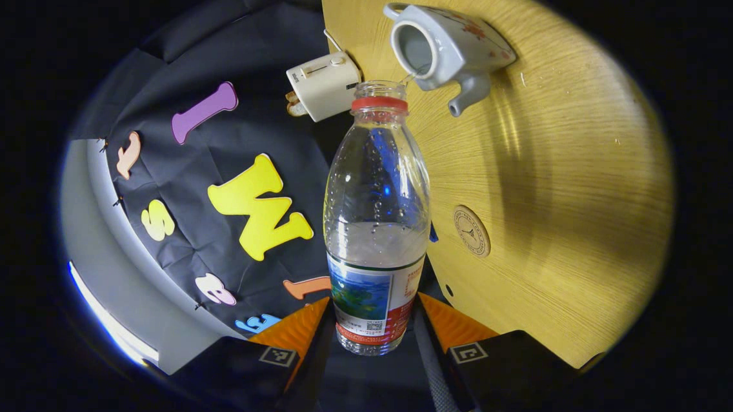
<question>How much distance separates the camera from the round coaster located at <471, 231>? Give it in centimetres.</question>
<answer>roughly 33.6 cm</answer>
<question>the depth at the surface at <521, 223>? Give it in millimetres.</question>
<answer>roughly 194 mm</answer>
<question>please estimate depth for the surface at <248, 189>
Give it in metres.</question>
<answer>roughly 0.596 m</answer>
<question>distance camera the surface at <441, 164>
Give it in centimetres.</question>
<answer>roughly 33.9 cm</answer>
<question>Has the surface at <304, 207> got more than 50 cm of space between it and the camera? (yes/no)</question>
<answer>yes</answer>
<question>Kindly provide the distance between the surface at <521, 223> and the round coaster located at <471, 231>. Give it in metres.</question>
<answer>roughly 0.145 m</answer>
